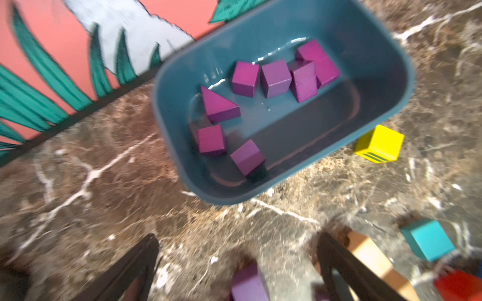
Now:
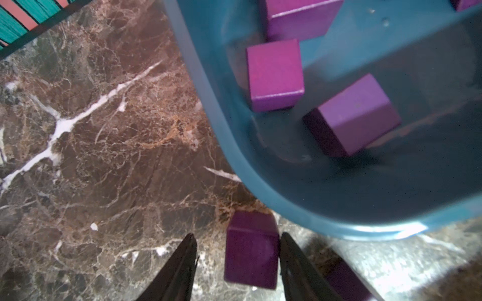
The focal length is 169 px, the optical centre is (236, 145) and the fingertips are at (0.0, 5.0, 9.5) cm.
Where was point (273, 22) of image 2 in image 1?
[210, 116]
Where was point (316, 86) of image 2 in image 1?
[235, 143]
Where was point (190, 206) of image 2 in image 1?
[173, 216]
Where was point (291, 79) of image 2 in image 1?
[218, 143]
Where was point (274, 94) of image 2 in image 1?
[210, 150]
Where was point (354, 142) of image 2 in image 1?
[246, 170]
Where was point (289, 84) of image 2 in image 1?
[217, 145]
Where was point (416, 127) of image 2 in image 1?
[286, 159]
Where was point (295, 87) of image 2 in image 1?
[220, 146]
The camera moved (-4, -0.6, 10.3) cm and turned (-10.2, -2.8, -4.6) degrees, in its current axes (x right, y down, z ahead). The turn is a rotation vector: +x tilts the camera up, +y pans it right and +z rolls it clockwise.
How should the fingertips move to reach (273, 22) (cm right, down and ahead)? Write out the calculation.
Match in image 1: (210, 116)
Lens distortion: small, but non-square pixels can throw off triangulation
Depth by eye ≈ 9.9 cm
Right of the camera ≈ 2.2 cm
Down from the camera ≈ -6.8 cm
From the fingertips = (right, down, depth) - fingertips = (2.2, -6.8, 9.9) - (0.0, 5.0, 9.5) = (2.2, -11.8, 0.4) cm
Is that point where the fingertips would close? no
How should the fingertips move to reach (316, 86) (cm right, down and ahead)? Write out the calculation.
Match in image 1: (235, 143)
Lens distortion: small
Without the rotation = (235, 143) rotated by (10.2, 2.8, 4.6) degrees = (245, 113)
Disparity in x = 245 - 316 = -71 px
Pixels from centre = 245 - 236 = 9 px
Depth = (focal length · move right - pixels from centre · move ahead) / disparity = (169 · (-4) - 9 · 10.3) / (-71) = (-676 - 92.7) / (-71) = -768.7 / (-71) = 10.8 cm
Right of the camera ≈ 5.1 cm
Down from the camera ≈ -3.6 cm
From the fingertips = (right, down, depth) - fingertips = (5.1, -3.6, 10.8) - (0.0, 5.0, 9.5) = (5.1, -8.6, 1.3) cm
Is that point where the fingertips would close? no
